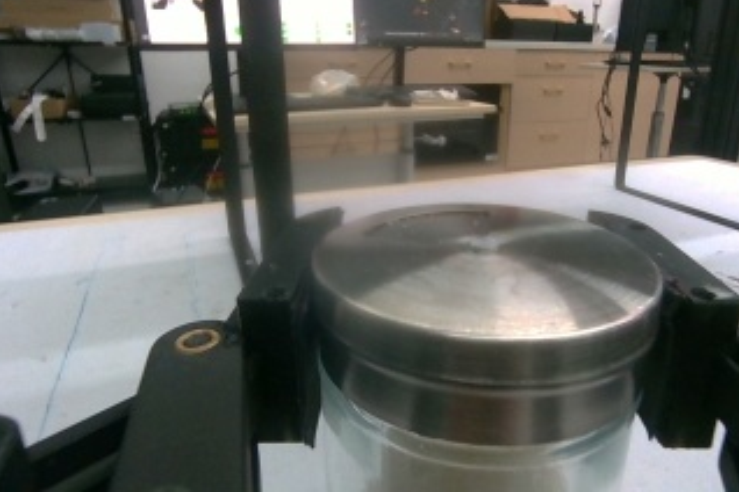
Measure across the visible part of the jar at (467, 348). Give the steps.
Physical size ≈ 4.7 cm
Opposite edges: (321, 348), (647, 348)
Apparent size = 647 - 321 = 326 px
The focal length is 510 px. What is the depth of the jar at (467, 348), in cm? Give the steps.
Depth = focal length * physical size / apparent size = 510 * 4.7 / 326 = 7.4 cm
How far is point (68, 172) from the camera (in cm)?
274.5
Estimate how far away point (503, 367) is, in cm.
6.3
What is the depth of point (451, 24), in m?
1.704
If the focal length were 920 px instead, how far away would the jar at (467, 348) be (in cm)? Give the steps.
Depth = focal length * physical size / apparent size = 920 * 4.7 / 326 = 13.3 cm
